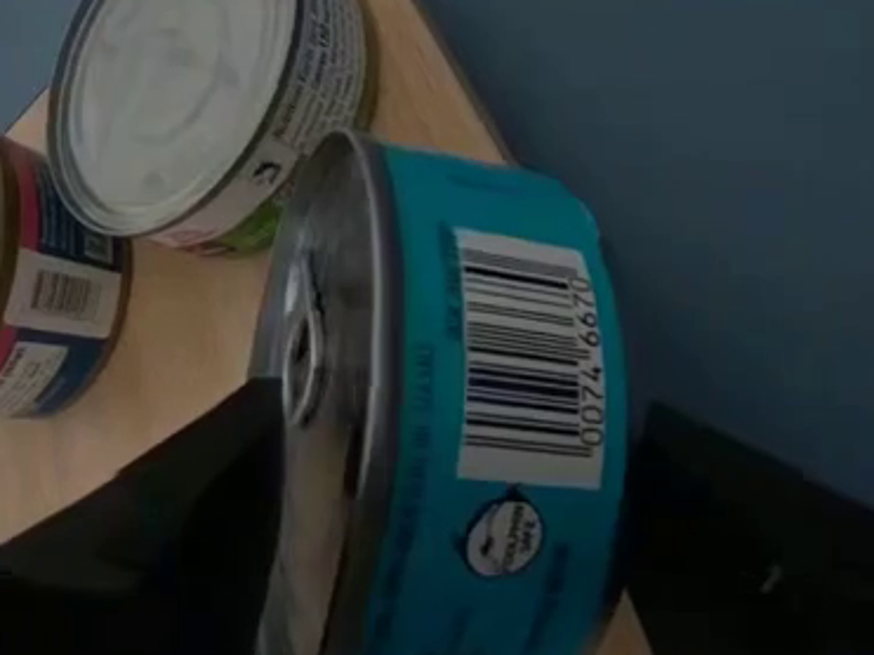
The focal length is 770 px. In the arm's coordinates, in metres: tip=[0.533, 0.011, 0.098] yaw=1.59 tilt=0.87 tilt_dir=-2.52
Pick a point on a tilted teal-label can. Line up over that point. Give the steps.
Tilted teal-label can: at (439, 446)
Where the gripper would land: (446, 424)
Gap right in the image ≈ 0.014 m
Gap up in the image ≈ -0.007 m
Image right, in the arm's axes = (cos(yaw), sin(yaw)) = (cos(1.59), sin(1.59)) = (-0.019, 1.000)
Image up, in the arm's axes = (-sin(yaw), cos(yaw)) = (-1.000, -0.019)
Move = gap right × image right + gap up × image up = 0.014 × (-0.019, 1.000) + (-0.007) × (-1.000, -0.019) = (0.007, 0.014) m
New position = tip + move = (0.533, 0.011) + (0.007, 0.014) = (0.540, 0.025) m
Length of the move = √(0.007² + 0.014²) = 0.016 m
Lined up to begin with (within 0.02 m)? 0.016 < 0.02, so yes
